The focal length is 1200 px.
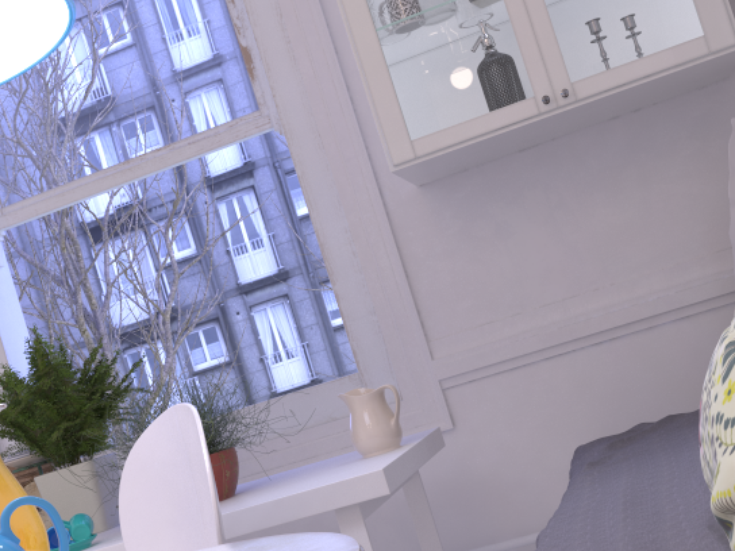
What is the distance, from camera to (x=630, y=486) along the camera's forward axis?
202 centimetres

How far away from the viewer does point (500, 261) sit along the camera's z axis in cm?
320

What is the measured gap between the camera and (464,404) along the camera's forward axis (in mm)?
3215

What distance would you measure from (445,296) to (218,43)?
3.35 feet

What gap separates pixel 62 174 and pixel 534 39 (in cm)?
156

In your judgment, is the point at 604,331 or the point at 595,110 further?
the point at 604,331

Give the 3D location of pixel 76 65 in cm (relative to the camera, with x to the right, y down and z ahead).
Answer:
(-88, -64, 362)

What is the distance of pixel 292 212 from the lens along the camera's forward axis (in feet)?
22.3

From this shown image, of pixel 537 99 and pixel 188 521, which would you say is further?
pixel 537 99

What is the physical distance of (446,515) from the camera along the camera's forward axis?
3220mm

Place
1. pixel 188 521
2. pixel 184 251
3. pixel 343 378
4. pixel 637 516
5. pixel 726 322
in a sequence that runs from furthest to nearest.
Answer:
pixel 184 251
pixel 343 378
pixel 726 322
pixel 188 521
pixel 637 516

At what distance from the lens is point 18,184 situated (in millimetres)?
3652

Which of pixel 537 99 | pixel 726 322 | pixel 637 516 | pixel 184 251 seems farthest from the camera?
pixel 184 251

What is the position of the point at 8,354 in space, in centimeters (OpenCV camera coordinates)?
(-108, 24, 355)

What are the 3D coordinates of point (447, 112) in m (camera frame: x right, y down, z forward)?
(0.19, -0.38, 2.84)

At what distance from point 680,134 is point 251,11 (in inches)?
47.6

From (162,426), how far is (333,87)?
1.46 meters

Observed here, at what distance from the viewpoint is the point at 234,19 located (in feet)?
11.5

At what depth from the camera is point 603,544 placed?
163 cm

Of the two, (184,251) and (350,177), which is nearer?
(350,177)

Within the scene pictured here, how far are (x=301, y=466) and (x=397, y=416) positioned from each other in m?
0.48

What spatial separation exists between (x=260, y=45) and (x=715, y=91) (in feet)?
4.00

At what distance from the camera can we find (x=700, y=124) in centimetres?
311
